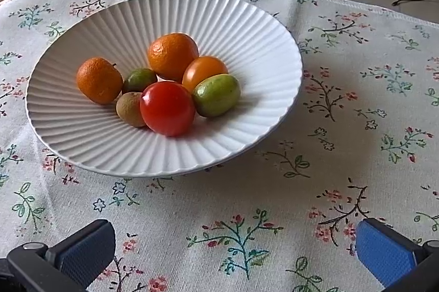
gripper aperture needed for the red tomato at <167, 109> (mm)? Tell me briefly.
39 millimeters
Give the 3D distance separating the flowered cloth at <417, 114> and the smaller orange fruit at <204, 70>. (Unit: mm) Tell me briefly.
Estimated: 183 millimeters.
How broad is the green oval fruit at <216, 94> (mm)? Tell me briefly.
Probably around 33 millimeters.
What's the depth of the smaller orange fruit at <204, 70> in this frame (mm)? Tell me briefly.
Roughly 272 millimeters from the viewpoint.
closer to camera: the flowered cloth at <417, 114> or the red tomato at <167, 109>? Answer in a sentence.
It's the red tomato.
